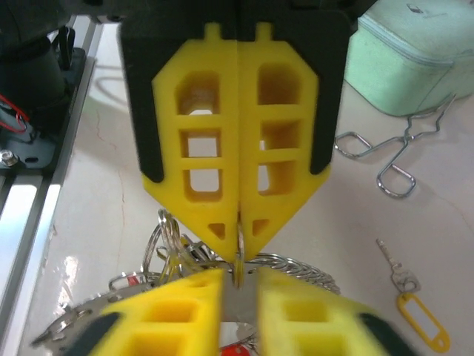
Input: Could you tell me the side and height adjustment to line the gripper up with the yellow tag located at (421, 320)?
Output: Right by 15.1 cm, then down by 14.0 cm.
Input: how far till the fingertips are even with the yellow tag located at (421, 320)
Output: ~9.3 cm.
